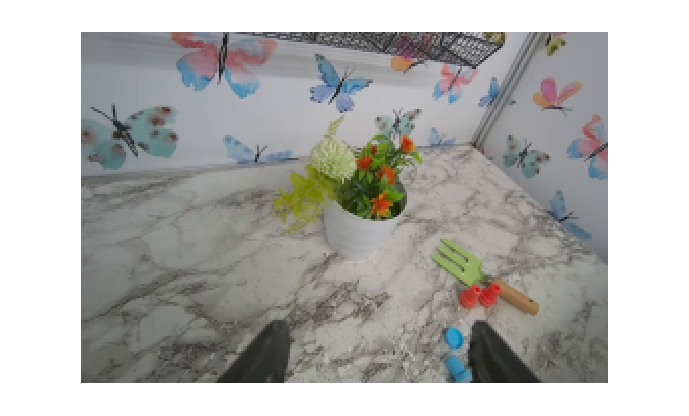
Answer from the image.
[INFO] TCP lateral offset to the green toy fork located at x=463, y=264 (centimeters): right 16.1
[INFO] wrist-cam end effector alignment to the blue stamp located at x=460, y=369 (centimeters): right 11.1 / down 27.8
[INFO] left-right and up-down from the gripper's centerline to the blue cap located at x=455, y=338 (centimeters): right 11.7 / down 27.8
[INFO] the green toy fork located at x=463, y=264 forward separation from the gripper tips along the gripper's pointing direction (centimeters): 31.1
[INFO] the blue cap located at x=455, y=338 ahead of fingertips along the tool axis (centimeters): 18.6
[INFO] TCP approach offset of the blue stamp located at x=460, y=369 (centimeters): 14.5
